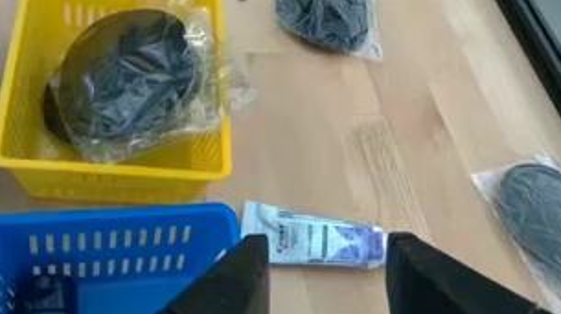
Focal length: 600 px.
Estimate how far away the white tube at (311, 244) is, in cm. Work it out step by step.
Actual size: about 2.8 cm
Endpoints: (307, 266), (317, 217)
Size in pixels = sqrt((317 - 307)^2 + (266 - 217)^2) = 50 px
Distance = focal length * actual size / size in pixels = 600 * 2.8 / 50 = 33.6 cm
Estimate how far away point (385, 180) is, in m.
0.393
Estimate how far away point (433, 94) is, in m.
0.451
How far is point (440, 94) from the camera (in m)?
0.453
